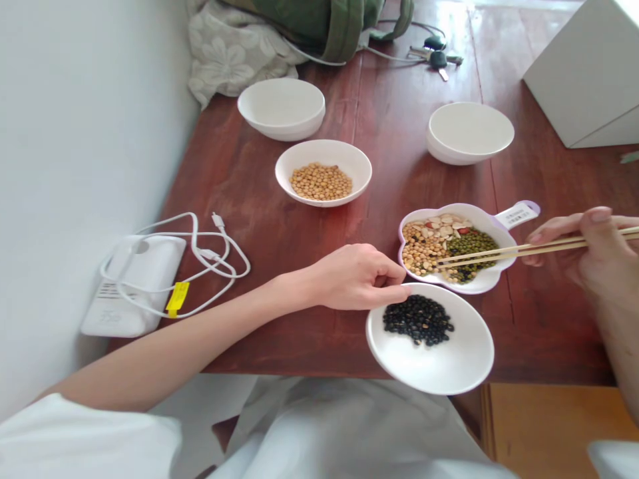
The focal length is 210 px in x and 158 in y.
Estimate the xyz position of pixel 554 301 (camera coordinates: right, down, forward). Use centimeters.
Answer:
(30.7, 10.9, 22.7)

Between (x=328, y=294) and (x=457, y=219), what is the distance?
0.211 meters

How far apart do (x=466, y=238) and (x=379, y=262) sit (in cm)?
14.0

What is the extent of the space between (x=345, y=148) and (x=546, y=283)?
36.0cm

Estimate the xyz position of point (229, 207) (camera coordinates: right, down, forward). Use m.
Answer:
(-0.125, -0.061, 0.329)

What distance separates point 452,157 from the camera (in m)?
0.256

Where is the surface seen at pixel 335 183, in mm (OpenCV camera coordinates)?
(25, -108, 303)

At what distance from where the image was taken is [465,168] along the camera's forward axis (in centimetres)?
29.3

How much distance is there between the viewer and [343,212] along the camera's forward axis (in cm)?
30.0

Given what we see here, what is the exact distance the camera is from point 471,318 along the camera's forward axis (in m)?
0.197

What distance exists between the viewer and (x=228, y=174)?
343mm

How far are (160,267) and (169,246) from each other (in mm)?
34

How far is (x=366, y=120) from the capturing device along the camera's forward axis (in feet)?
1.125

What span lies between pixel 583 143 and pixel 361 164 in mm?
369

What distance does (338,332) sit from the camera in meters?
0.259

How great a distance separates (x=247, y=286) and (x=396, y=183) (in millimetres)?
284

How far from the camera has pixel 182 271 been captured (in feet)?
1.029

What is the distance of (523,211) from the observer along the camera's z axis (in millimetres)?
224
